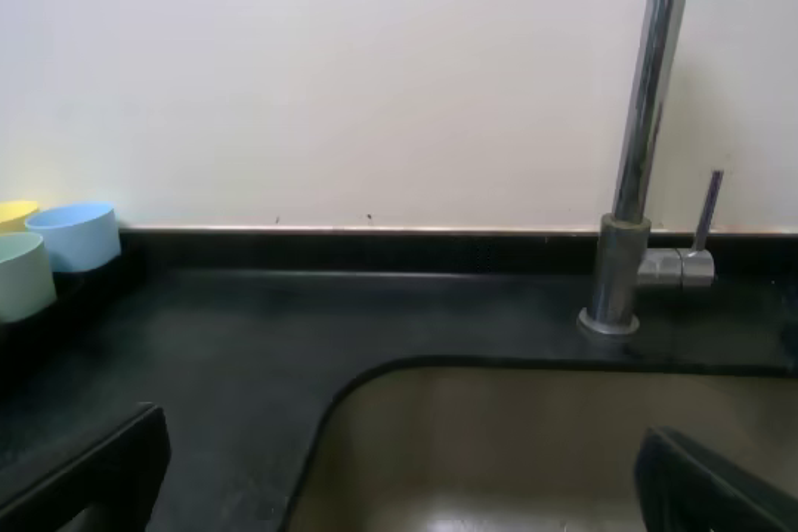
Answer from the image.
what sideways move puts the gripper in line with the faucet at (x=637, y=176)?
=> Right by 0.17 m
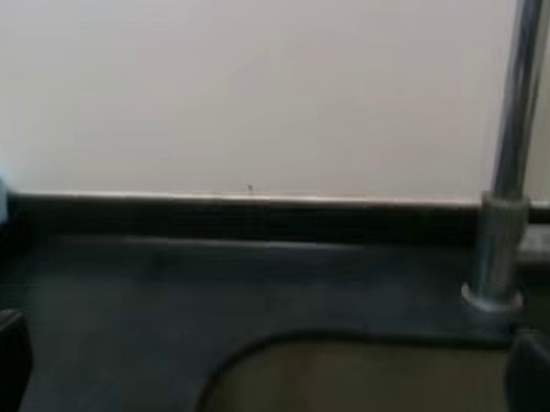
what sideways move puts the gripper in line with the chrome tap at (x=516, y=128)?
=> Right by 0.18 m
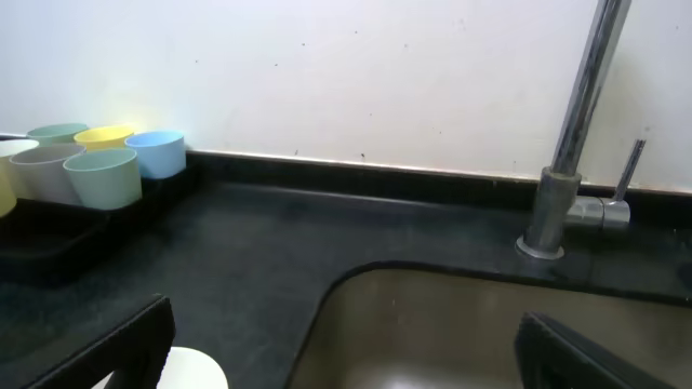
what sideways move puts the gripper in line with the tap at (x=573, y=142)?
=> Right by 0.22 m
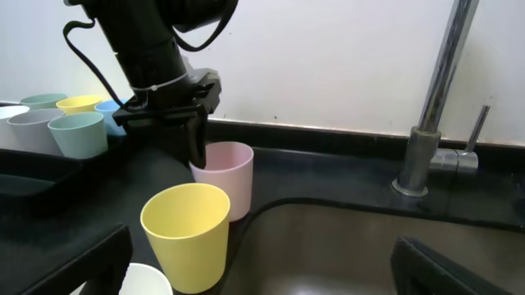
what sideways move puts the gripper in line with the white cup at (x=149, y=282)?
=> Left by 0.11 m
